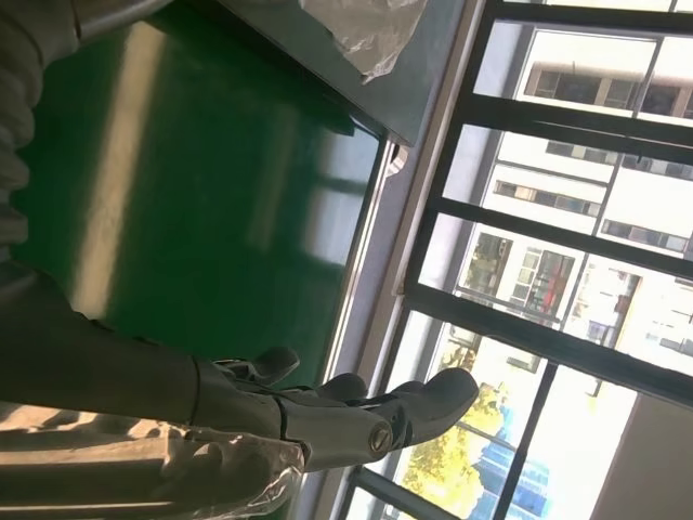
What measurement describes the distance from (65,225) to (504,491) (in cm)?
269.6

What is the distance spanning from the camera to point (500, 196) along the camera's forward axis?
269.4cm

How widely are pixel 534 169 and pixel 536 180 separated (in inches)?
2.52

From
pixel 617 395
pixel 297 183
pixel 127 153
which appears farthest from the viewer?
pixel 617 395

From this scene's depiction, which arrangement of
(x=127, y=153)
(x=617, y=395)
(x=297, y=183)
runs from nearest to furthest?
(x=127, y=153)
(x=297, y=183)
(x=617, y=395)

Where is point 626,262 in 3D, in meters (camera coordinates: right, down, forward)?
(1.404, 0.014, 2.319)

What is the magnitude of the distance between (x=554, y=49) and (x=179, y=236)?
2832 millimetres

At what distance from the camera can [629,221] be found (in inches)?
92.94

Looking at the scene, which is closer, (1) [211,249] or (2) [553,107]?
(1) [211,249]

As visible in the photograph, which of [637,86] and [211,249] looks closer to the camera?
[211,249]

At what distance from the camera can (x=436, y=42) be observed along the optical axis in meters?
0.684

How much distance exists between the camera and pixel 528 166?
2.634 m

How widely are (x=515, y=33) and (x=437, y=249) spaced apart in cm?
131.8

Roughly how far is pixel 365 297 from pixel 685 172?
1684mm

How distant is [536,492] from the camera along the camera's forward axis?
2390mm

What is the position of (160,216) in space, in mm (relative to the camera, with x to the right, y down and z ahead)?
(-156, -37, 392)

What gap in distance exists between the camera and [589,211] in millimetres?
2456

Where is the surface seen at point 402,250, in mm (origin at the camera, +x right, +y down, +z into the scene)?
(283, -46, 2368)

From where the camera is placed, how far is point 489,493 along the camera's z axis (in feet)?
8.245

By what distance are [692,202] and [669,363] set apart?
0.787 metres

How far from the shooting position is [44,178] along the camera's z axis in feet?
0.981

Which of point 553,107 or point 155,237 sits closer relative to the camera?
point 155,237

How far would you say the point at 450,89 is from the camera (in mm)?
2325
